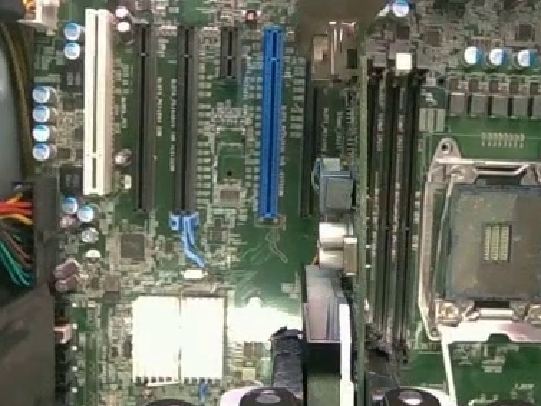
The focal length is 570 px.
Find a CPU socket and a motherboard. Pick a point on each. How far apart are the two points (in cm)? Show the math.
CPU socket: at (495, 217), depth ≈ 28.4 cm
Motherboard: at (190, 131), depth ≈ 27.4 cm
Offset in the image plane ≈ 15.7 cm
Depth offset = 28.4 - 27.4 = 1.0 cm
Distance = sqrt(offset in the image plane^2 + depth offset^2) = sqrt(15.7^2 + 1.0^2) = 15.7 cm
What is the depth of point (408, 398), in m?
0.11
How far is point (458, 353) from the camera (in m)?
0.29
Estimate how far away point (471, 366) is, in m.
0.29
